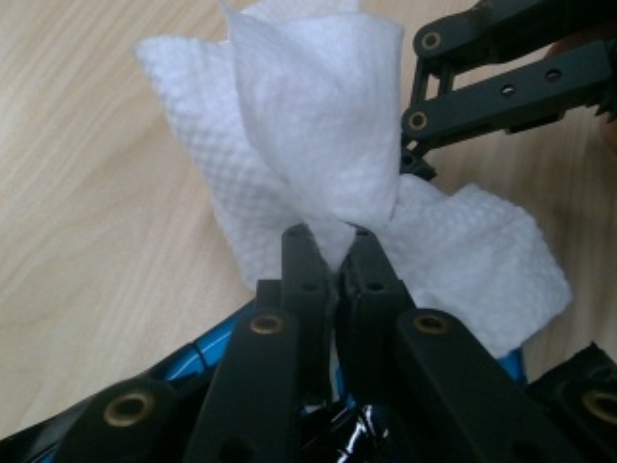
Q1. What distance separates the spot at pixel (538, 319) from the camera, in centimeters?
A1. 9.6 cm

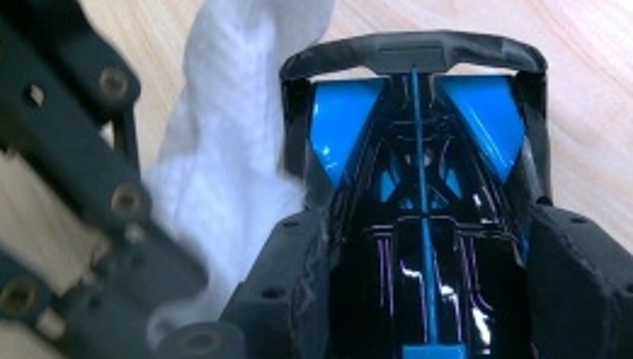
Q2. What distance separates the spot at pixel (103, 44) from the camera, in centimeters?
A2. 10.4 cm

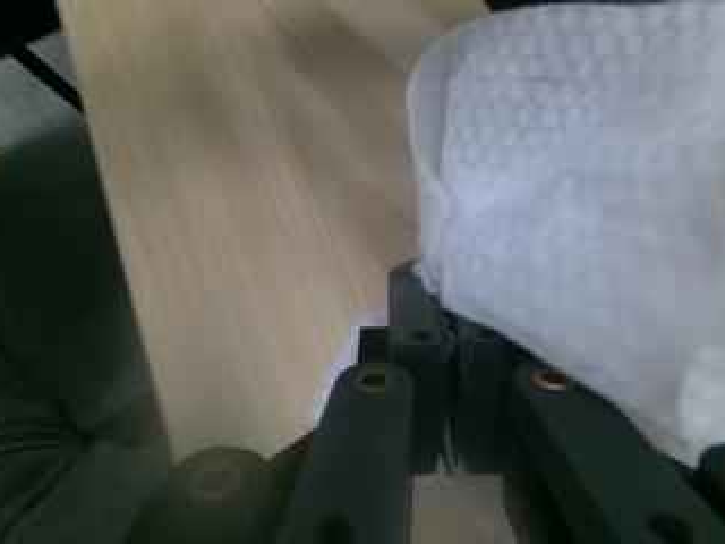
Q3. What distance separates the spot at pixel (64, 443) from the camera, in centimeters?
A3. 24.7 cm

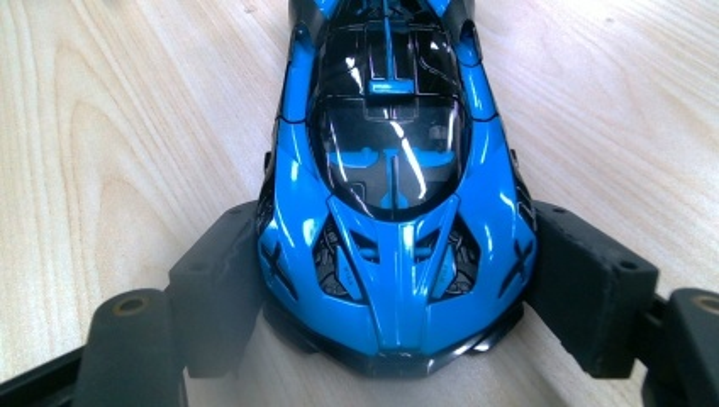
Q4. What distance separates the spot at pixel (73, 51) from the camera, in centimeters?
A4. 15.8 cm

